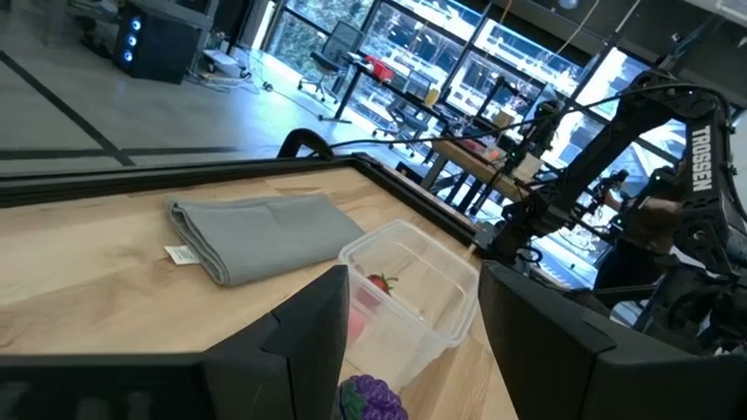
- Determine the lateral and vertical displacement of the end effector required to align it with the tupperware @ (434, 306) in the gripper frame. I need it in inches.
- Move 2 inches to the right and 8 inches down.
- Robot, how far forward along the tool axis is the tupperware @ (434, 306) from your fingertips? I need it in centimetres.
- Close to 30 centimetres.
